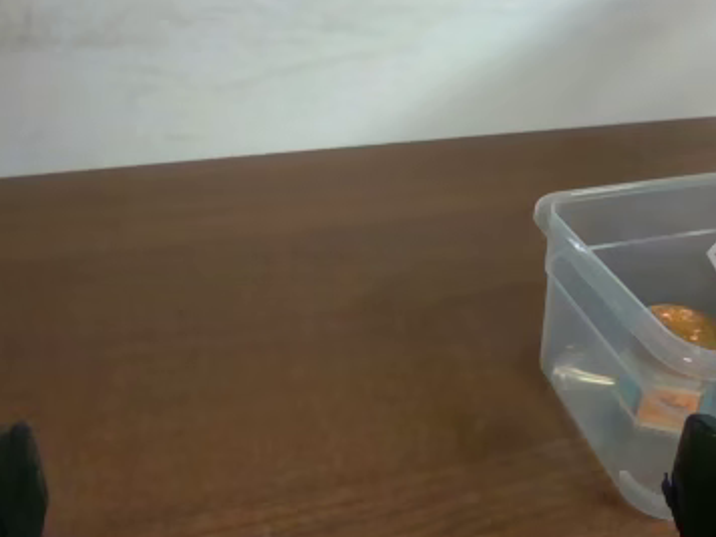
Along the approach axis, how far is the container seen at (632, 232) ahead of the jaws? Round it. Estimated 23 cm.
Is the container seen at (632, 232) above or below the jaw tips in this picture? The container seen at (632, 232) appears above the jaw tips in the picture.
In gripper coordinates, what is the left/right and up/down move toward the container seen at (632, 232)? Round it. To line the gripper up with the container seen at (632, 232) in its own frame, it should move 14 cm right and 8 cm down.
